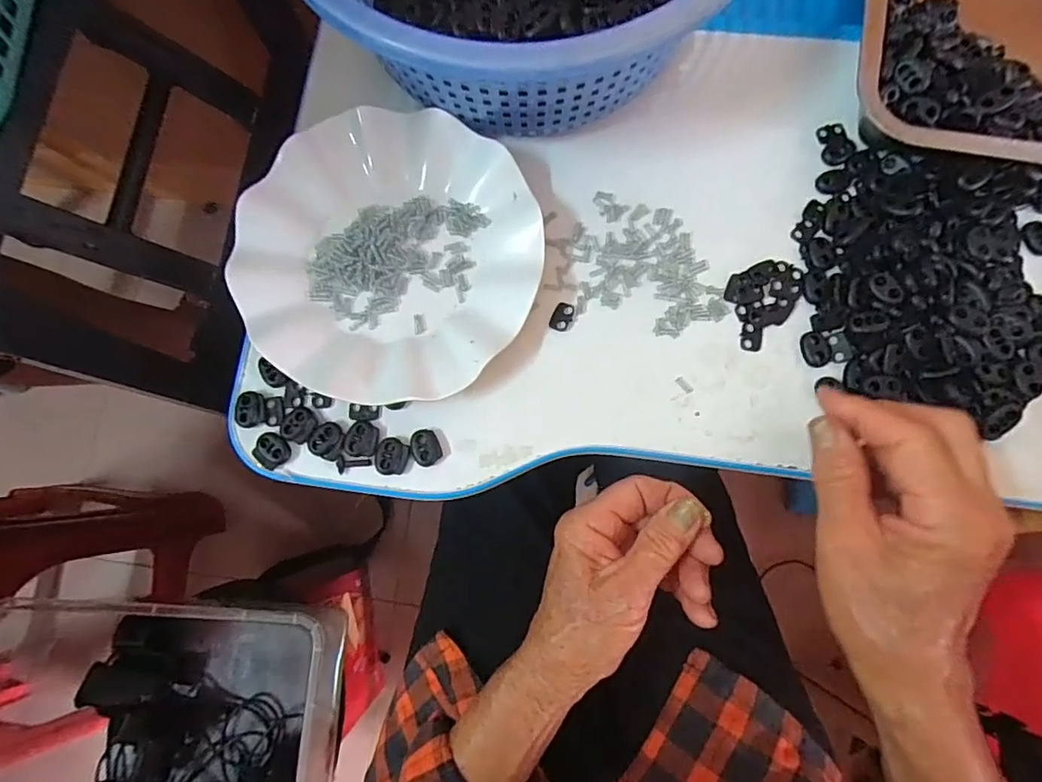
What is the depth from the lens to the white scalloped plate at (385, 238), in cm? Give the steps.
Edge pixels: (227, 260), (544, 260)
Actual span across the view ~ 19.1 cm
Span in pixels = 544 - 227 = 317 px
Focal length ~ 540 px
Depth = focal length * actual span / span in pixels = 540 * 19.1 / 317 = 32.5 cm
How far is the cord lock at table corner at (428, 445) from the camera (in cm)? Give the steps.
Edge pixels: (426, 429), (426, 467)
Actual span across the view ~ 2.2 cm
Span in pixels = 467 - 429 = 38 px
Depth = focal length * actual span / span in pixels = 540 * 2.2 / 38 = 31.3 cm
